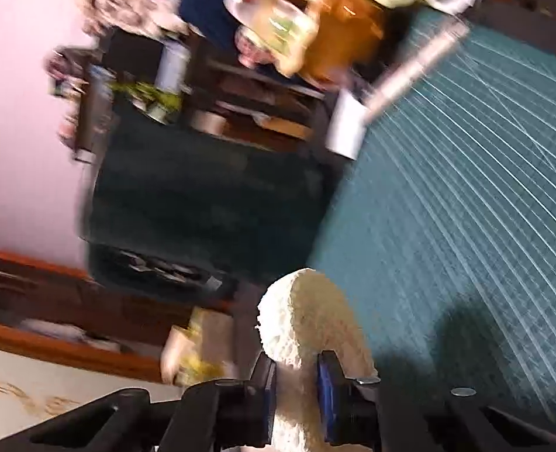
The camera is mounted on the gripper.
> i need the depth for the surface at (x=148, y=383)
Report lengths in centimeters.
It's about 199.2cm away.
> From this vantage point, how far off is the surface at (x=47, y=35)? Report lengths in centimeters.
196.5cm from the camera.
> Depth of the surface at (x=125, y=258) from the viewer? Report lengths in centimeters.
48.9cm or so.
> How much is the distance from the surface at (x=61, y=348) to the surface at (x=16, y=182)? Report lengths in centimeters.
Straight line: 125.2cm.
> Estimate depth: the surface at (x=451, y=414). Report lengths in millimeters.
76mm from the camera.
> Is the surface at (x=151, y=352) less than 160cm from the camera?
no
